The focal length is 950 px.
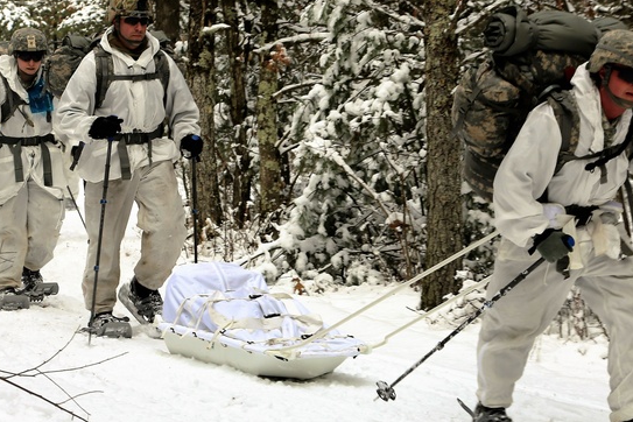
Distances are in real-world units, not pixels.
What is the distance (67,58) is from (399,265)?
4.64m

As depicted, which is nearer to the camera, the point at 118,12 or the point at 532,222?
the point at 532,222

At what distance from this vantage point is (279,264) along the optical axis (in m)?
11.8

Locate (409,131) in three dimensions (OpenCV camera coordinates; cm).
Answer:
(109, -93, 1111)

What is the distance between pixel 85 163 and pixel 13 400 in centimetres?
304

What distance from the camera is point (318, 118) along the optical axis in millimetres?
11649

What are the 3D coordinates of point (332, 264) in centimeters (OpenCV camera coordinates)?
(20, 63, 1143)

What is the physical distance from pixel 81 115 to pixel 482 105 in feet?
12.6

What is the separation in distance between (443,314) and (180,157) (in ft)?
9.52

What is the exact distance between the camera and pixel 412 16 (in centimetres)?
1084

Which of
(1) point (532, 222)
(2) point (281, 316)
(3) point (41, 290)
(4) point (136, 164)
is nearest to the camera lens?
(1) point (532, 222)

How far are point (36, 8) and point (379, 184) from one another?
1310 centimetres

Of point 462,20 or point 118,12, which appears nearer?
point 118,12

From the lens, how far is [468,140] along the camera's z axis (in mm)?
5087

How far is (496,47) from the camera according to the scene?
486 cm

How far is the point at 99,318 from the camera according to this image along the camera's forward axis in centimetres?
801

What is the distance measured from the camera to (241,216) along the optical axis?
587 inches

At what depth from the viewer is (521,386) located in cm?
665

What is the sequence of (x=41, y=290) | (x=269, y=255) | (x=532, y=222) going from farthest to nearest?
(x=269, y=255)
(x=41, y=290)
(x=532, y=222)

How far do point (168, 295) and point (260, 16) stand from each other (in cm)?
778

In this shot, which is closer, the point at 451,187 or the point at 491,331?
the point at 491,331

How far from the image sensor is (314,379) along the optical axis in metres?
6.53

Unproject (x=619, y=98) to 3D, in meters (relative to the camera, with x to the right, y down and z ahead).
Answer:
(1.56, -0.58, 4.80)
